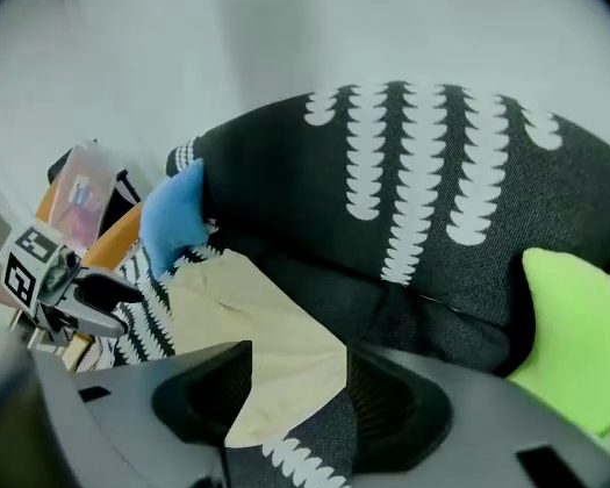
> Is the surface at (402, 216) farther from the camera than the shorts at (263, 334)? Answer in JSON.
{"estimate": false}
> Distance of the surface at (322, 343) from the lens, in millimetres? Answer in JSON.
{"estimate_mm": 222}
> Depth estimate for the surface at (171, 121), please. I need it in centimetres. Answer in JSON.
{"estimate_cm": 49.7}
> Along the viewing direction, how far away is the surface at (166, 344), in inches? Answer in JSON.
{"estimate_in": 10.3}
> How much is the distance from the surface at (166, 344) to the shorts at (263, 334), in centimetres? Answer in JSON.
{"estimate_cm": 22.0}
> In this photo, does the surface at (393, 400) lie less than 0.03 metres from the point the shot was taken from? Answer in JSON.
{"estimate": false}
